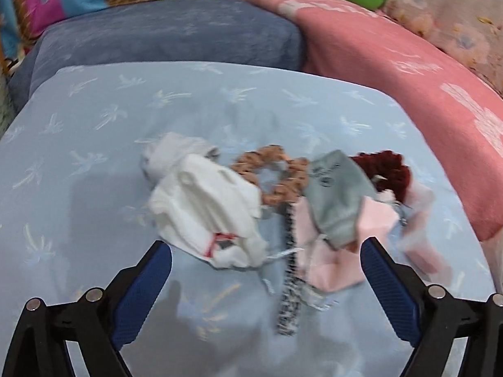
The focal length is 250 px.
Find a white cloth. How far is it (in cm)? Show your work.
Location: (204, 209)
Edges: (158, 184), (264, 240)
Apparent size = sqrt((264 - 158)**2 + (240 - 184)**2) = 120 px
Physical size ~ 8.8 cm
Distance = focal length * physical size / apparent size = 250 * 8.8 / 120 = 18.3 cm
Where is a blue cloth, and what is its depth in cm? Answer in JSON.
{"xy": [214, 30], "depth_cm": 52.7}
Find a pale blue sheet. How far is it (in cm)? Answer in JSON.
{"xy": [55, 218], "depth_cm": 17.0}
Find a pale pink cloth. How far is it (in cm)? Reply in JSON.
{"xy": [455, 125], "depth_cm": 37.9}
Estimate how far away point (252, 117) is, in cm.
30.2
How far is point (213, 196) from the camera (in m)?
0.15
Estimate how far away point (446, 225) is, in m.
0.25
